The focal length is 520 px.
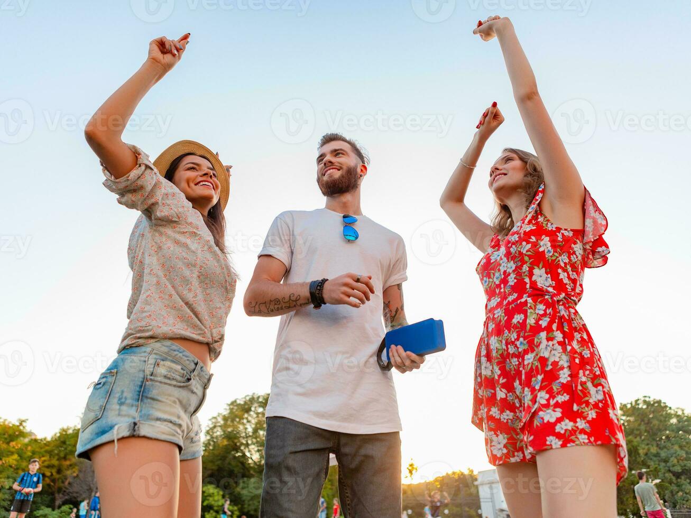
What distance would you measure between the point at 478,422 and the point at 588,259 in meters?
0.98

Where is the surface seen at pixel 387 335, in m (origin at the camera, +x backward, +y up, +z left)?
(-2.45, -0.36, -0.20)

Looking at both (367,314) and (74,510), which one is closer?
(367,314)

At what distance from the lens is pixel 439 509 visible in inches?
590

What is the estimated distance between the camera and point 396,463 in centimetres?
235

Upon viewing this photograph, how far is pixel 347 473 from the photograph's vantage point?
2312 millimetres

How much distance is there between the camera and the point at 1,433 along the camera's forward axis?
1624 inches

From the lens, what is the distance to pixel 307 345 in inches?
96.5

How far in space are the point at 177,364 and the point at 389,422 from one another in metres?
1.01

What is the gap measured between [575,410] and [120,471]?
167 cm

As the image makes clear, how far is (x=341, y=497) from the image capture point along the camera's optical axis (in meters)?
2.40

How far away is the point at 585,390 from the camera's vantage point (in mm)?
2098

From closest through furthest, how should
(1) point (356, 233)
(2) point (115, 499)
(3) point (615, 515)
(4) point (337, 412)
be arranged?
(2) point (115, 499) → (3) point (615, 515) → (4) point (337, 412) → (1) point (356, 233)

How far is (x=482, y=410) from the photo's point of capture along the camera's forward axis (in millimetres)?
2563

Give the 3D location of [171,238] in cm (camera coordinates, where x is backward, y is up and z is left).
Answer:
(-215, 9, 73)

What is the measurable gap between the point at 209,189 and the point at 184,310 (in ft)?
2.74

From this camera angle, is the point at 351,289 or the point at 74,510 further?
the point at 74,510

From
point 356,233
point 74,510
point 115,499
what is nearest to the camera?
point 115,499

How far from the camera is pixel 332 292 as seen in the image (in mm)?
2288

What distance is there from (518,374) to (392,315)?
2.67 feet

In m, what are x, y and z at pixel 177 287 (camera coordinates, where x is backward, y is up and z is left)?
(-2.07, -0.12, 0.68)

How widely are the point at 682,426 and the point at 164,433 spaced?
1935 inches

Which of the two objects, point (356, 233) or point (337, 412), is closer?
point (337, 412)
